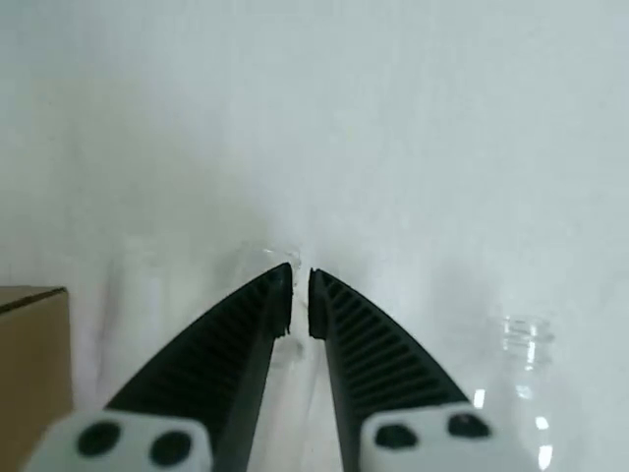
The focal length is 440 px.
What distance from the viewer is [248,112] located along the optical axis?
161 millimetres

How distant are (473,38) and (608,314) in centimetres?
11.4

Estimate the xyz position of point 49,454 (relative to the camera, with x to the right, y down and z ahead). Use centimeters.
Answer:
(-4.4, 3.5, 7.1)

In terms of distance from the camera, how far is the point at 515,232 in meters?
0.163

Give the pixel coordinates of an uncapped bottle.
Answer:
(526, 354)

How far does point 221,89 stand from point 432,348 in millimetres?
122

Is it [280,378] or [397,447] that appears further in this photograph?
[280,378]

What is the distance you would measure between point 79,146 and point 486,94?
149mm

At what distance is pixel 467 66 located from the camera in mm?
164

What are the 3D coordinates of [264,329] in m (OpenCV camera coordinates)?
(-0.015, 0.024, 0.112)

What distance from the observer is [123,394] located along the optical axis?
0.086 metres

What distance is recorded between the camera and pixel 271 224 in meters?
0.160

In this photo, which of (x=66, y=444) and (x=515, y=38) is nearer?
(x=66, y=444)

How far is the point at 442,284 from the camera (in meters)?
0.162

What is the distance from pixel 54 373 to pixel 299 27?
14.5 cm

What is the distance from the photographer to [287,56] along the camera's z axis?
0.532 ft

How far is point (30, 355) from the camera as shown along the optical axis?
0.427ft
